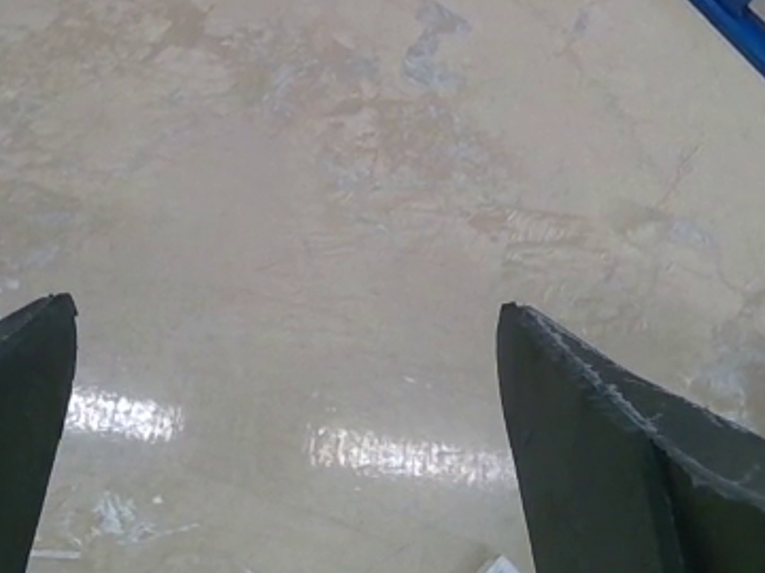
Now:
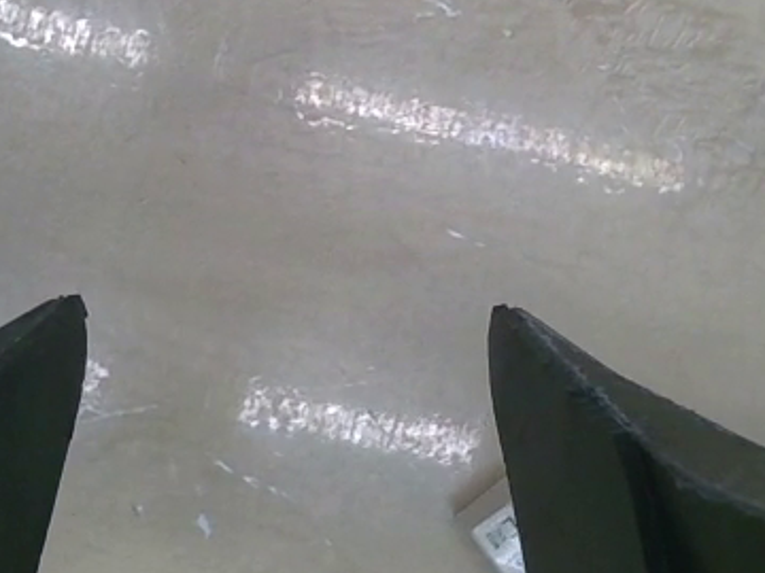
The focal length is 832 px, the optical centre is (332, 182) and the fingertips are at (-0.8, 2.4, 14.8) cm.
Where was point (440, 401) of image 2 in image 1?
[417, 509]
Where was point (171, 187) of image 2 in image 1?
[203, 359]
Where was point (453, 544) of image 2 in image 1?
out of view
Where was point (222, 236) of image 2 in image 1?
[241, 391]
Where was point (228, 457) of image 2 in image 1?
[254, 565]
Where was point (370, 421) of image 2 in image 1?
[364, 529]
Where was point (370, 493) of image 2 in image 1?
out of view
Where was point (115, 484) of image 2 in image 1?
out of view
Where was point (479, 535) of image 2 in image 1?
out of view
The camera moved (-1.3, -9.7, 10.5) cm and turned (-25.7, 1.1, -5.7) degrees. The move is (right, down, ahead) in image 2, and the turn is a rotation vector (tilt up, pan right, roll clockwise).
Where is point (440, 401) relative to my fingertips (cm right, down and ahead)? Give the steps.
Match in image 1: (417, 509)
Lens distortion: small
Without the rotation = (417, 509) rotated by (25.7, -1.1, 5.7) degrees = (383, 126)
Disparity in y = 126 - 401 = -275 px
Pixels from centre = 126 - 182 = -56 px
Depth = (focal length × move down - pixels from centre × move ahead) / disparity = (832 × (-9.7) - (-56) × 10.5) / (-275) = (-8070.4 - (-588)) / (-275) = -7482.4 / (-275) = 27.2 cm
Right of the camera = (x - centre x) × depth / focal length = (440 - 332) × 27.2 / 832 = 3.5 cm
Down from the camera = (y - centre y) × depth / focal length = (401 - 182) × 27.2 / 832 = 7.2 cm
Offset = (right, down, depth) - fingertips = (3.5, 7.2, 27.2) - (-0.8, 2.4, 14.8) = (4.3, 4.8, 12.4) cm
Between the fingers? no
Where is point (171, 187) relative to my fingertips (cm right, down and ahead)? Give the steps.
Match in image 1: (203, 359)
Lens distortion: small
Without the rotation = (203, 359) rotated by (25.7, -1.1, 5.7) degrees = (187, -35)
Disparity in y = -35 - 187 = -222 px
Pixels from centre = -35 - 182 = -217 px
Depth = (focal length × move down - pixels from centre × move ahead) / disparity = (832 × (-9.7) - (-217) × 10.5) / (-222) = (-8070.4 - (-2278.5)) / (-222) = -5791.9 / (-222) = 26.1 cm
Right of the camera = (x - centre x) × depth / focal length = (171 - 332) × 26.1 / 832 = -5.1 cm
Down from the camera = (y - centre y) × depth / focal length = (187 - 182) × 26.1 / 832 = 0.2 cm
Offset = (right, down, depth) - fingertips = (-5.1, 0.2, 26.1) - (-0.8, 2.4, 14.8) = (-4.3, -2.2, 11.3) cm
Between the fingers? no
